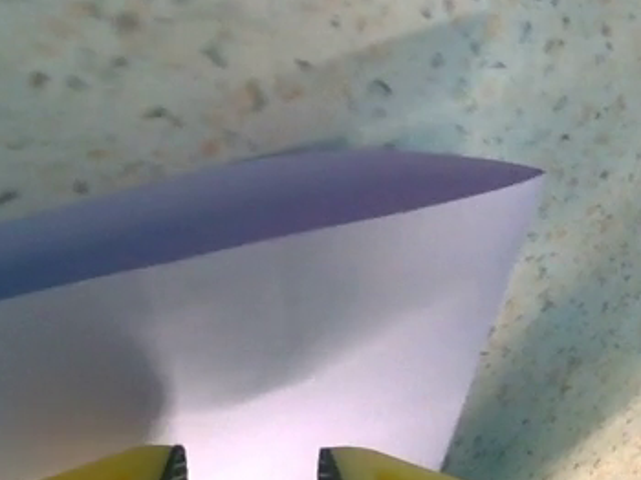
Quick one: depth of the spot at pixel [563, 19] in cm? Reply in plain English.
Answer:
From where the picture was taken, the spot at pixel [563, 19] is about 12.6 centimeters away.
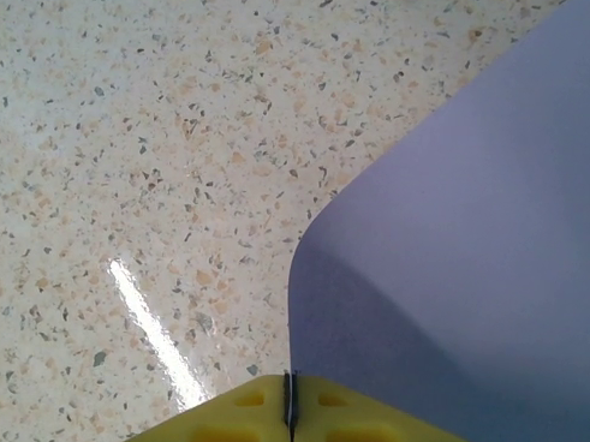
Quick one: depth of the spot at pixel [112, 108] in cm? Reply in plain English.
Answer:
From where the picture was taken, the spot at pixel [112, 108] is about 16.0 centimeters away.
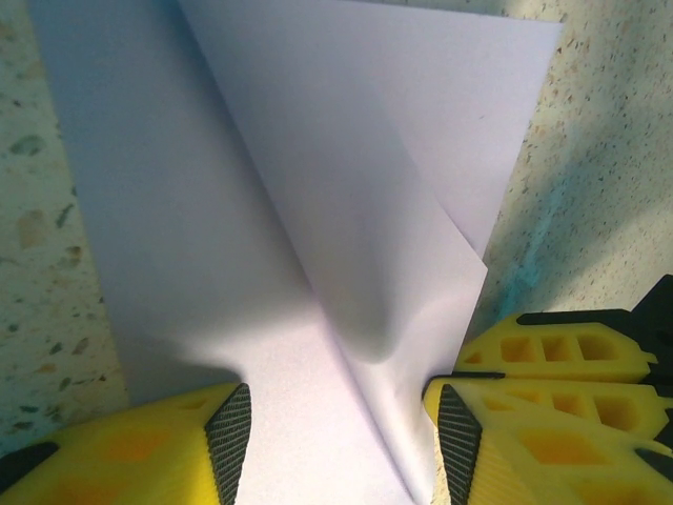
Quick one: depth of the spot at pixel [313, 326] in cm? Reply in plain English.
Answer:
From where the picture was taken, the spot at pixel [313, 326] is about 9.9 centimeters away.
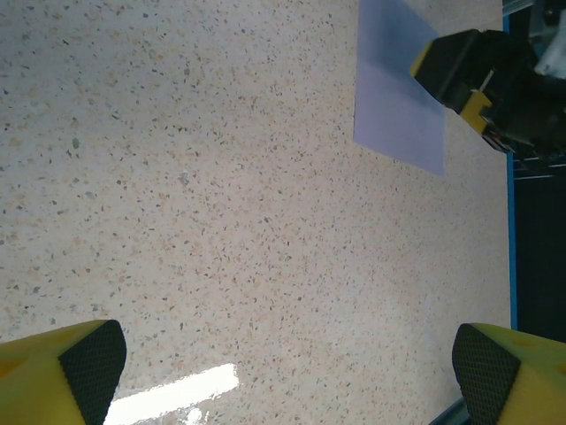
Quick one: depth of the spot at pixel [88, 51] in cm? Reply in plain English.
Answer:
From where the picture was taken, the spot at pixel [88, 51] is about 18.9 centimeters away.
